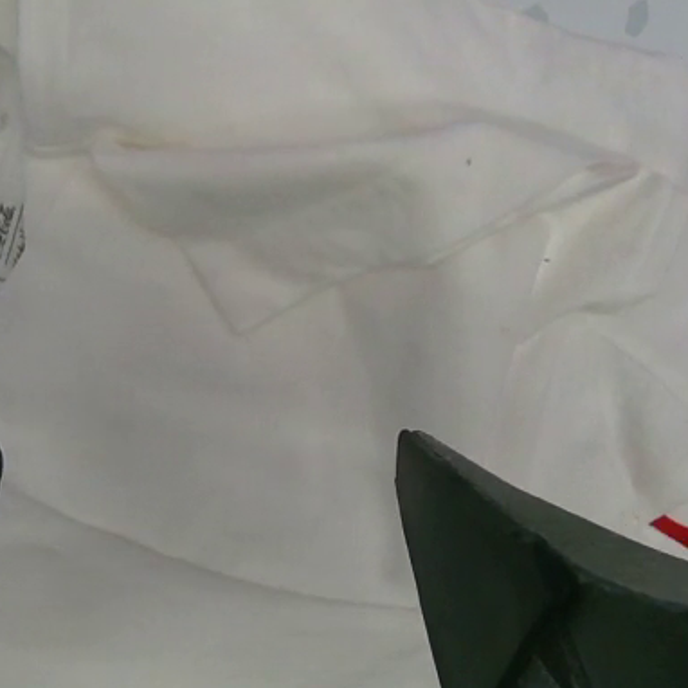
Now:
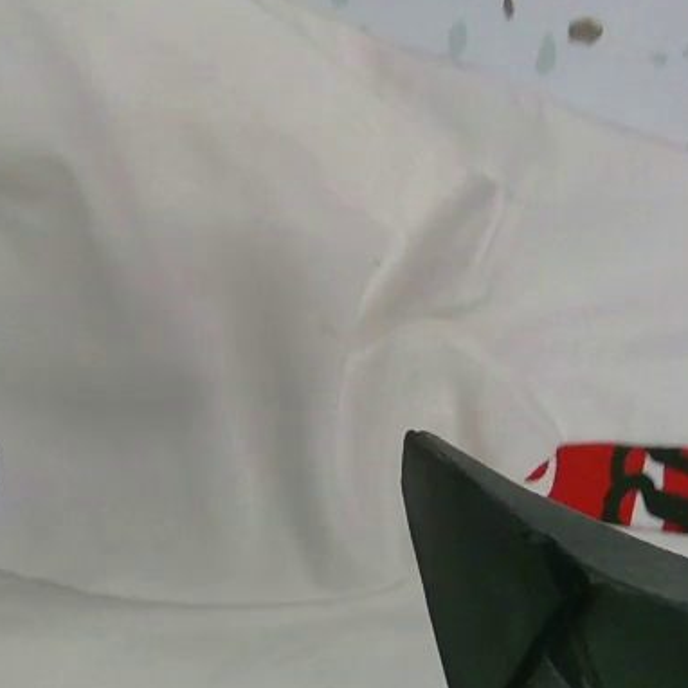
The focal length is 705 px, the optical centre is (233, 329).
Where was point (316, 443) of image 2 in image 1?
[464, 435]
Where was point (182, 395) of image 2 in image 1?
[330, 375]
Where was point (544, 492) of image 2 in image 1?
out of view
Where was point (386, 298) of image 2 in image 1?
[546, 289]
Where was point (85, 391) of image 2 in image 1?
[236, 365]
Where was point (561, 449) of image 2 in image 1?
out of view
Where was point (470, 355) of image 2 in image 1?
[637, 355]
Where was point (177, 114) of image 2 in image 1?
[339, 97]
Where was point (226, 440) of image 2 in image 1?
[371, 424]
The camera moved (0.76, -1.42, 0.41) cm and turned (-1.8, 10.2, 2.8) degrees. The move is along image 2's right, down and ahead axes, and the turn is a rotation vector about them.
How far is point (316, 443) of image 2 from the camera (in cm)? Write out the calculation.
Same point in image 1: (464, 435)
Lens distortion: small
Without the rotation = (464, 435) rotated by (1.8, -10.2, -2.8) degrees = (335, 401)
Disparity in y = 401 - 443 = -42 px
Pixels from centre = 401 - 329 = 72 px
Depth = (focal length × move down - pixels from centre × move ahead) / disparity = (705 × (-1.42) - 72 × 0.41) / (-42) = (-1001.1 - 29.52) / (-42) = -1030.62 / (-42) = 24.5 cm
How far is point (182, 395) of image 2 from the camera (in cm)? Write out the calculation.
Same point in image 1: (330, 375)
Lens distortion: small
Without the rotation = (330, 375) rotated by (1.8, -10.2, -2.8) degrees = (205, 351)
Disparity in y = 351 - 395 = -44 px
Pixels from centre = 351 - 329 = 22 px
Depth = (focal length × move down - pixels from centre × move ahead) / disparity = (705 × (-1.42) - 22 × 0.41) / (-44) = (-1001.1 - 9.02) / (-44) = -1010.12 / (-44) = 23.0 cm
